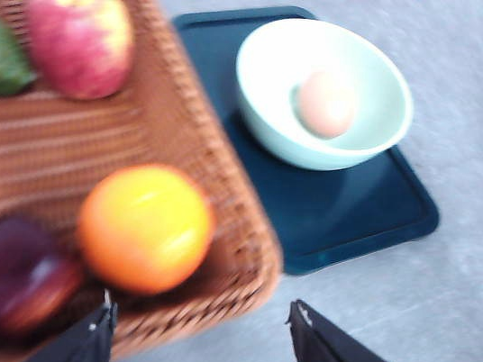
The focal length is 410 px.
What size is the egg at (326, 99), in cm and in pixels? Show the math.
Real size ≈ 6.0 cm
Opposite edges: (322, 136), (330, 72)
Size in pixels = √((330 − 322)² + (136 − 72)²) = 64 px
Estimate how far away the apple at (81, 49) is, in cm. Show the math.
Real size ≈ 6.9 cm
Opposite edges: (30, 49), (132, 49)
Size in pixels = 132 − 30 = 102 px
Depth = focal length × real size ÷ size in pixels = 410 × 6.9 ÷ 102 = 27.7 cm
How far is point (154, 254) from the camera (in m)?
0.217
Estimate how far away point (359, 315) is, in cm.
30.2
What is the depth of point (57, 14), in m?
0.264
